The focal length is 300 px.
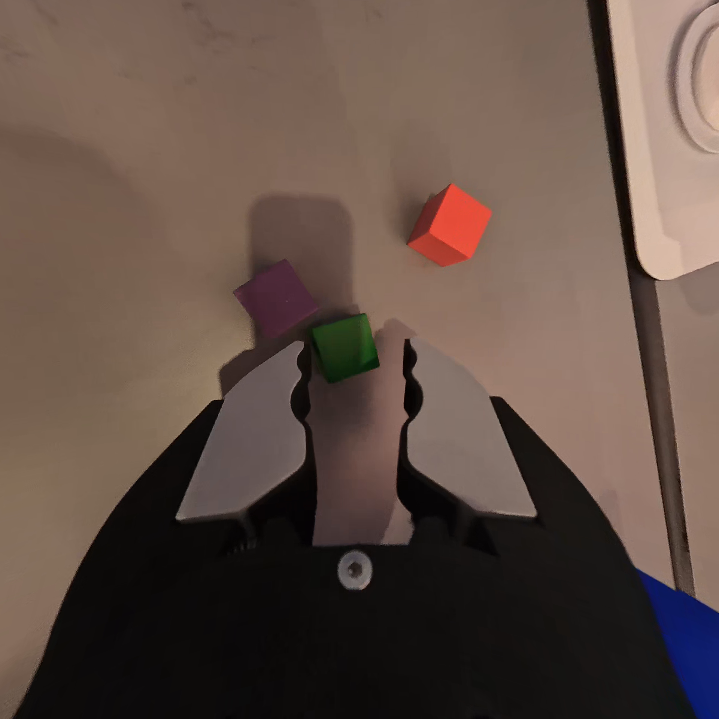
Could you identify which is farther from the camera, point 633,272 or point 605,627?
point 633,272

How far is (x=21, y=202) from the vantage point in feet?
0.380

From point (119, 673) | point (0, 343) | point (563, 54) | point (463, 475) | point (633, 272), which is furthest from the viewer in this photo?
point (633, 272)

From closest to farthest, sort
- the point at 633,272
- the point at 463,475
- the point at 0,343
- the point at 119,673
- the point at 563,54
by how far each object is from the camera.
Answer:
the point at 119,673
the point at 463,475
the point at 0,343
the point at 563,54
the point at 633,272

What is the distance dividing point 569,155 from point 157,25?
0.214 m

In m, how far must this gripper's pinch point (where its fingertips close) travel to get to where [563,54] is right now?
0.205

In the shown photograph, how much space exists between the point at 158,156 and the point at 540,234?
0.657ft

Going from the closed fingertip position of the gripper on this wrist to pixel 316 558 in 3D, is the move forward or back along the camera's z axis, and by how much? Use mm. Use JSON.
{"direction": "back", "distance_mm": 94}

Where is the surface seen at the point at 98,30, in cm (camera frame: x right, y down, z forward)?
(-10.1, -12.7, 11.6)

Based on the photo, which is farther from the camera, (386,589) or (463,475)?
(463,475)

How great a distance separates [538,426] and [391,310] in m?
0.126

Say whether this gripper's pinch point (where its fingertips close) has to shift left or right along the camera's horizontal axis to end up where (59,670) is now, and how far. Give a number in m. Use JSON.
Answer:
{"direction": "left", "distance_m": 0.042}

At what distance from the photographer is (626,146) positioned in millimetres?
184

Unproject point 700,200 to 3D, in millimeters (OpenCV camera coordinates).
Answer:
(234, -109, 206)

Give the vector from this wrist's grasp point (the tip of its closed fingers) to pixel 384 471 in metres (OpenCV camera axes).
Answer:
(0.015, 0.069, 0.025)

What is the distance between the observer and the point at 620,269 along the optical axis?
199 millimetres

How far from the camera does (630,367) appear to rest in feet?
0.694

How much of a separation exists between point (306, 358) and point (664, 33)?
29.2 cm

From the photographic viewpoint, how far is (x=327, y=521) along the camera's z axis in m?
0.164

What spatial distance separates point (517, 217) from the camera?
0.175 metres

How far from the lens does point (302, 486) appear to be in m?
0.072

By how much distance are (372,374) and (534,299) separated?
0.367 ft

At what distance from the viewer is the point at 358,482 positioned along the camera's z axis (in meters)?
0.166

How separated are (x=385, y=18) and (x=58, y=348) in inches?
8.24

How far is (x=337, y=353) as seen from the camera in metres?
0.130

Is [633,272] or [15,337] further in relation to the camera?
[633,272]

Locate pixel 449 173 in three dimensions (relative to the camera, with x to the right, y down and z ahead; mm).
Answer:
(48, -99, 161)
